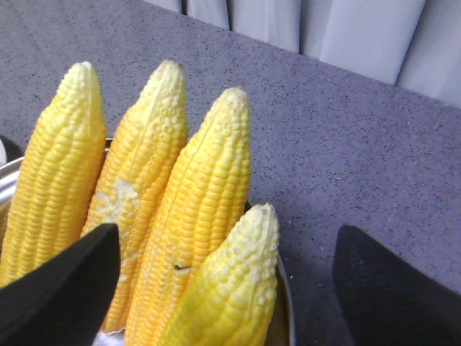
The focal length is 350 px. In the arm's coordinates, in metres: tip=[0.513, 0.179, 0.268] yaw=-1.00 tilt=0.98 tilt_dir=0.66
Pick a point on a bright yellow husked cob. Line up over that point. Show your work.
Bright yellow husked cob: at (151, 133)
Where the gripper would land: (236, 275)
Offset right in the picture ≈ -0.045 m
Offset up in the picture ≈ 0.078 m
Picture right, in the arm's axes = (cos(yaw), sin(yaw)) = (cos(-1.00), sin(-1.00)) = (0.540, -0.841)
Picture up, in the arm's axes = (-sin(yaw), cos(yaw)) = (0.841, 0.540)
Move = offset right · picture right + offset up · picture up = -0.045 · (0.540, -0.841) + 0.078 · (0.841, 0.540) = (0.041, 0.080) m
Target = tip + move = (0.513, 0.179) + (0.041, 0.080) = (0.554, 0.259) m
Distance to move = √(0.041² + 0.080²) = 0.090 m
Already lined up (within 0.02 m)? 0.090 ≥ 0.02, so no
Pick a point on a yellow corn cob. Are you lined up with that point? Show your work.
Yellow corn cob: at (61, 165)
Where the gripper would land: (236, 275)
Offset right in the picture ≈ -0.098 m
Offset up in the picture ≈ 0.066 m
Picture right, in the arm's axes = (cos(yaw), sin(yaw)) = (cos(-1.00), sin(-1.00)) = (0.540, -0.841)
Picture up, in the arm's axes = (-sin(yaw), cos(yaw)) = (0.841, 0.540)
Move = offset right · picture right + offset up · picture up = -0.098 · (0.540, -0.841) + 0.066 · (0.841, 0.540) = (0.003, 0.118) m
Target = tip + move = (0.513, 0.179) + (0.003, 0.118) = (0.516, 0.297) m
Distance to move = √(0.003² + 0.118²) = 0.118 m
Lined up (within 0.02 m)? 0.118 ≥ 0.02, so no
